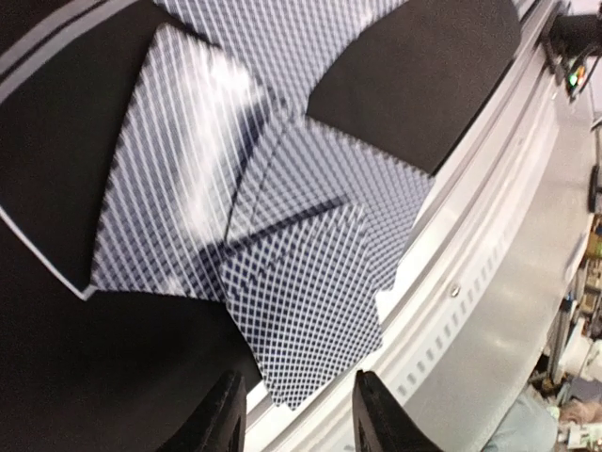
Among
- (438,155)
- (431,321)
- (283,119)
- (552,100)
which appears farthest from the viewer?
(552,100)

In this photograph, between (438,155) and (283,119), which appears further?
(438,155)

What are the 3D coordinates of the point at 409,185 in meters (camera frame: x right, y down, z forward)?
(0.054, -0.018, 0.149)

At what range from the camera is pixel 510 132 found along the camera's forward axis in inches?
8.53

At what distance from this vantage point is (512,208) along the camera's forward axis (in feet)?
0.77

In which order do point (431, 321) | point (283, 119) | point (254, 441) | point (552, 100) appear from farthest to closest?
point (552, 100) → point (431, 321) → point (254, 441) → point (283, 119)

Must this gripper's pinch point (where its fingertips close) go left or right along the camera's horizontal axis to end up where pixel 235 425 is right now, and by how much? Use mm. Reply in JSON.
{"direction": "left", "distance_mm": 19}

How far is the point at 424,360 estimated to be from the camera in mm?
203

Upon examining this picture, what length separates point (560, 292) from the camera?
439 millimetres

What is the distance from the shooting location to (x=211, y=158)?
103mm

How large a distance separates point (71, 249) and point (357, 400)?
0.10 metres

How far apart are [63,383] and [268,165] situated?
114 mm

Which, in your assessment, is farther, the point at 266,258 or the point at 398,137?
the point at 398,137

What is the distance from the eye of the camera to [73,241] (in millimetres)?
87

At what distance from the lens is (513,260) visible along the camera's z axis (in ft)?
0.84

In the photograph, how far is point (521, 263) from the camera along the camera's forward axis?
274 mm

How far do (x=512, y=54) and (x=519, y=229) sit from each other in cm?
16.0

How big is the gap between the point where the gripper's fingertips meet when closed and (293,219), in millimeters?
59

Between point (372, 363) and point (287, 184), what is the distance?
0.12 meters

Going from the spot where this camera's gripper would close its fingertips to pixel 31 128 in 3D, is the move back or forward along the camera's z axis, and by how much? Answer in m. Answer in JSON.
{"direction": "back", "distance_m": 0.021}

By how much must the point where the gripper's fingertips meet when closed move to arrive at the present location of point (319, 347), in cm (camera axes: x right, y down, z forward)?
(0.9, 0.5, 4.6)

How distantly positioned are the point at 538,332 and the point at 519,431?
21.3cm

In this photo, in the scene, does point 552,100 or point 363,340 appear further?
point 552,100

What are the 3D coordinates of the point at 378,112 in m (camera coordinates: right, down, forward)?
(0.037, -0.051, 0.139)

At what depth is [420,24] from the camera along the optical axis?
14.5cm

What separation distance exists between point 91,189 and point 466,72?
0.695 ft

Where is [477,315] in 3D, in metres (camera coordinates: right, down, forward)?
(0.152, 0.079, 0.235)
